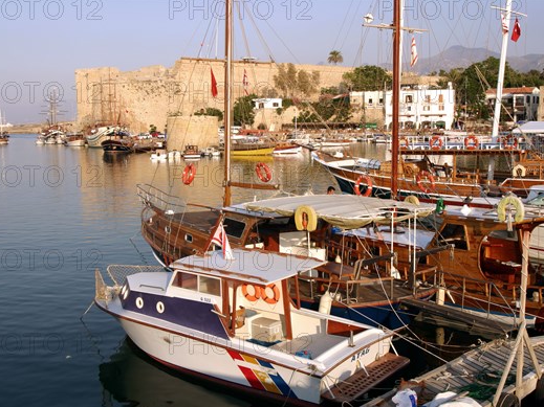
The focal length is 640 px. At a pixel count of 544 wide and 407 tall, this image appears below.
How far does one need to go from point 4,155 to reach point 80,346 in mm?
68344

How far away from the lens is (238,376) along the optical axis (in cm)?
1021

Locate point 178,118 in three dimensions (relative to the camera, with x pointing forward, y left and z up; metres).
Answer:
(73.82, 10.80, 9.83)

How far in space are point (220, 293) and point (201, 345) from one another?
95 centimetres

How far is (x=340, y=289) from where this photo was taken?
40.5 ft

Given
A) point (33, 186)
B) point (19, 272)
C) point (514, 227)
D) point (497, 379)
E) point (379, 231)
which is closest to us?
point (497, 379)

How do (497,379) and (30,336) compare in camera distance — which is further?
(30,336)

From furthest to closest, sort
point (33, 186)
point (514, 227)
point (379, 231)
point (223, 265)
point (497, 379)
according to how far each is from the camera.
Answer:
point (33, 186)
point (379, 231)
point (514, 227)
point (223, 265)
point (497, 379)

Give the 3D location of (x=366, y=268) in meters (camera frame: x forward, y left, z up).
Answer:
(13.66, -2.02, -1.39)

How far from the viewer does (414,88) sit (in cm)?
7047

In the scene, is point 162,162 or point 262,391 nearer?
point 262,391

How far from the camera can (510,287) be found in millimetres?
12884

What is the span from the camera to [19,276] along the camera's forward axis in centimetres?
1793

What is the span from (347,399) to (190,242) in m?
7.59

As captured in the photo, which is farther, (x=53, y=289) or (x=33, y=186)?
(x=33, y=186)

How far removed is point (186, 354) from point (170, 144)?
199ft

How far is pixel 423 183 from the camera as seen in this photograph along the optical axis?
918 inches

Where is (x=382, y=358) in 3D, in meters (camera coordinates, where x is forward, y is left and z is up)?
(10.29, -1.78, -2.50)

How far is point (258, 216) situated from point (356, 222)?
7.95ft

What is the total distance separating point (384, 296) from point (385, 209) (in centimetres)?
198

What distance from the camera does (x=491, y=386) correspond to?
28.4ft

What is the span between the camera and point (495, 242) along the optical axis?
553 inches

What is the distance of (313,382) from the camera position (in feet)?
30.2
